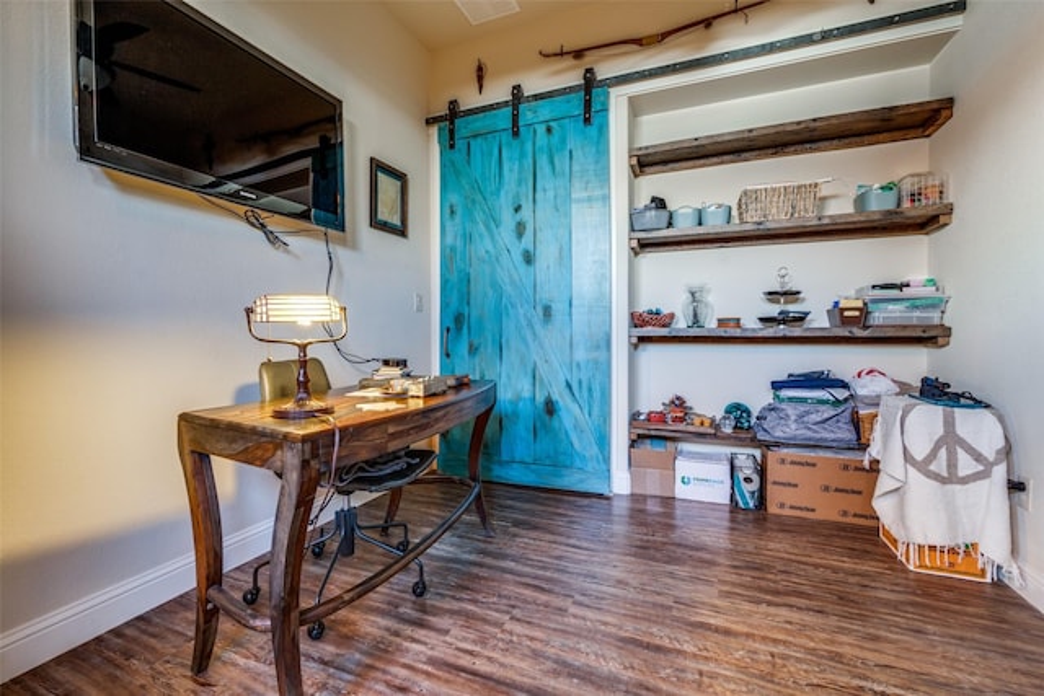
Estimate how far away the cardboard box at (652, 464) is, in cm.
266.2
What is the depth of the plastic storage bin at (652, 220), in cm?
260.9
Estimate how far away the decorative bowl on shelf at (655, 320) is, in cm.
267.8
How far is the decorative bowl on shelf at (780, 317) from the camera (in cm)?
247.9
